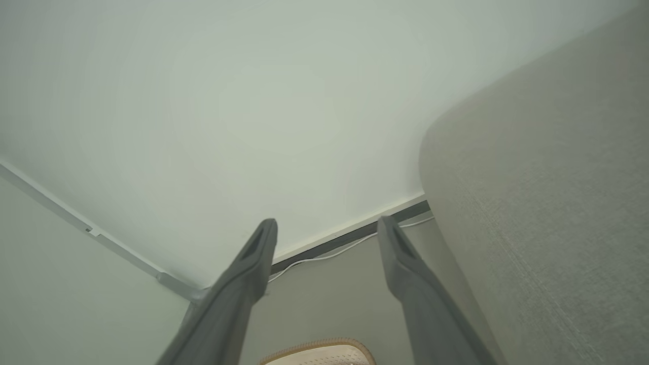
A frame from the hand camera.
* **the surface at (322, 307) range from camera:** 0.723 meters
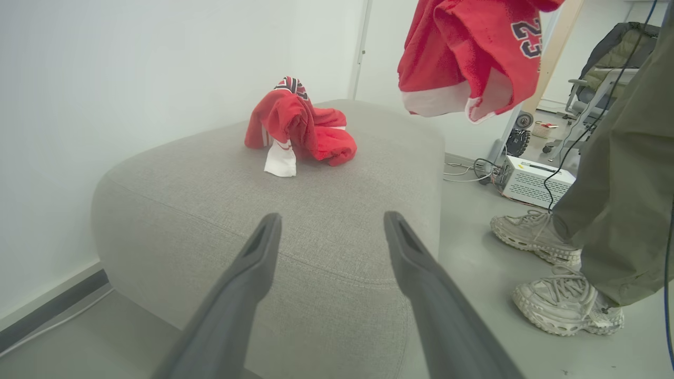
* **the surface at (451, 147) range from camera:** 1.408 meters
